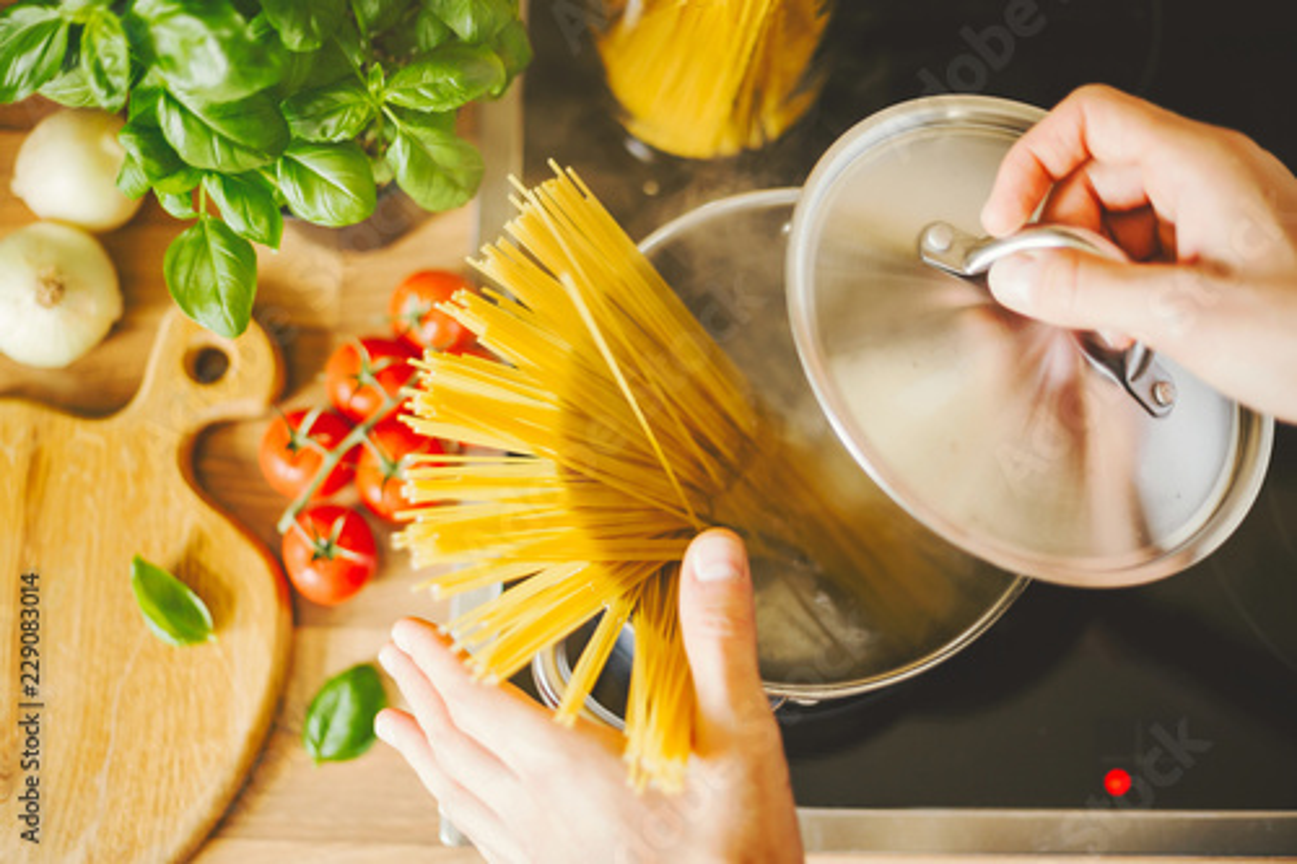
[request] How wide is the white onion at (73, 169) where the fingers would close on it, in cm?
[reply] 6.3 cm
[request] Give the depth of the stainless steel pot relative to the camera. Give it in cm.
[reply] 50.5 cm
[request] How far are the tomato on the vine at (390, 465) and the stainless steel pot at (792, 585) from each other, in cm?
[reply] 20.4 cm
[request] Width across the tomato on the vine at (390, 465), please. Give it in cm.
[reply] 4.6 cm
